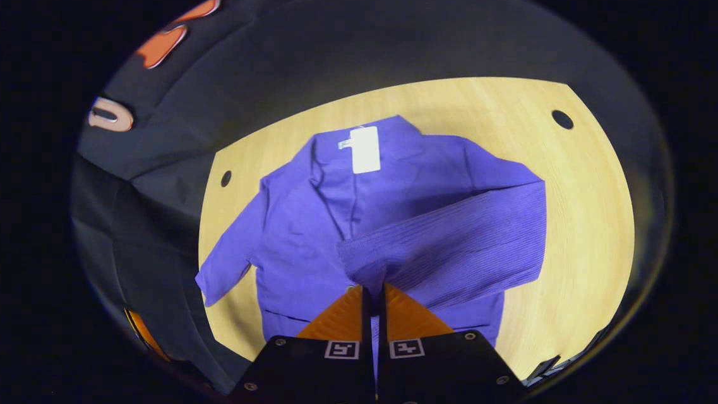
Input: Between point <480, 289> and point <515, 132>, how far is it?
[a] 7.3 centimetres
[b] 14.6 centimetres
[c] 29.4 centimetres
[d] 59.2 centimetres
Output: c
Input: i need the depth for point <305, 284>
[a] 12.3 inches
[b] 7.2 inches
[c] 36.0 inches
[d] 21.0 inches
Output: a
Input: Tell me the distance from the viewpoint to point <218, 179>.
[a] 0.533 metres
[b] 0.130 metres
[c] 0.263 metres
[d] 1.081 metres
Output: a
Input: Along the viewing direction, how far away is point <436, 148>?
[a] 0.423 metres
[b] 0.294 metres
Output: b
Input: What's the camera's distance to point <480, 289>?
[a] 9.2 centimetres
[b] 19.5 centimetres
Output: b
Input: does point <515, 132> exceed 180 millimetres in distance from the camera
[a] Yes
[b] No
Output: a
